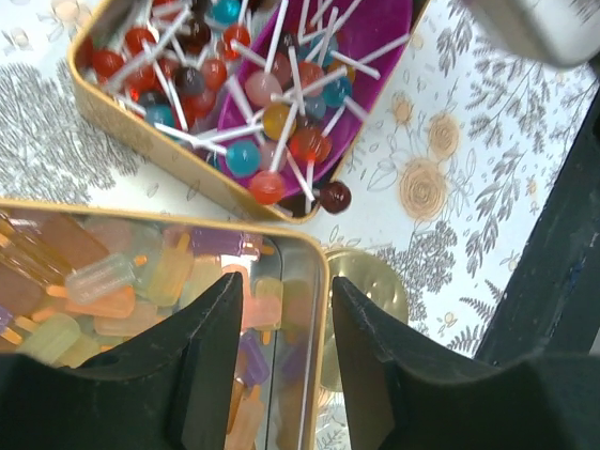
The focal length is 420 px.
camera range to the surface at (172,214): 20.9 cm
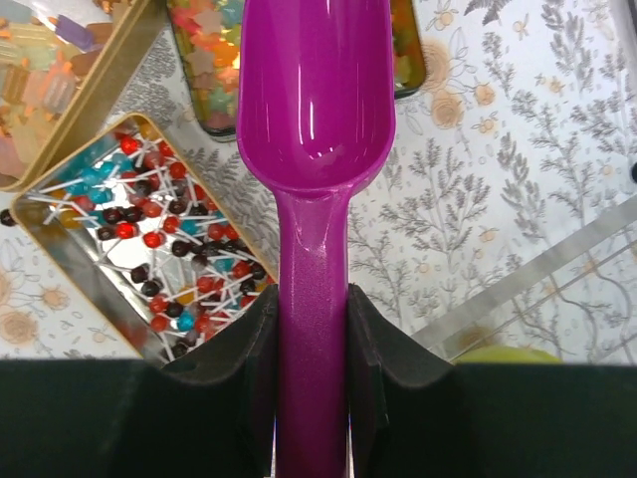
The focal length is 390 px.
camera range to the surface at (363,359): 8.1 cm
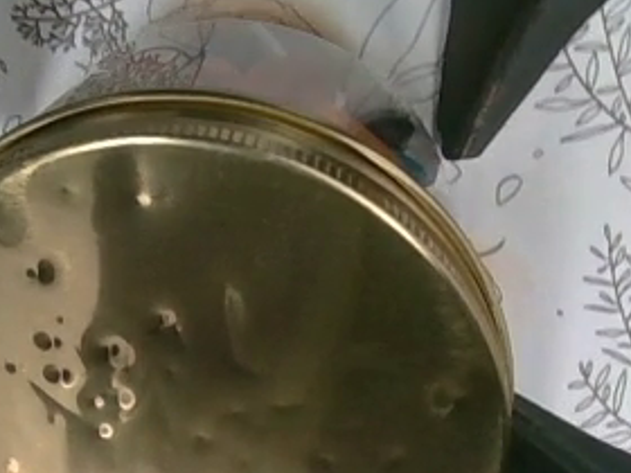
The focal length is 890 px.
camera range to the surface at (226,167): 9.5 cm
